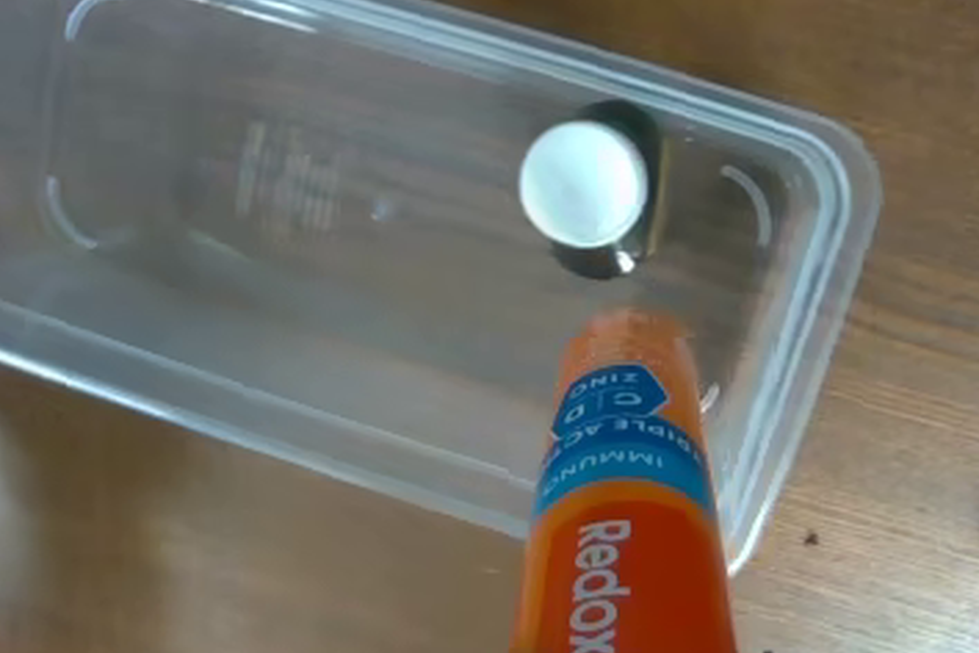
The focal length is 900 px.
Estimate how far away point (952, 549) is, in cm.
34.3
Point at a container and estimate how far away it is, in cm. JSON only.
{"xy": [145, 148], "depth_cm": 35.6}
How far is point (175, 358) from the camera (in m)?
0.374
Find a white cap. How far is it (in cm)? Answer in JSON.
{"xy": [582, 175], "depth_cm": 21.8}
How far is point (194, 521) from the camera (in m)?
0.391
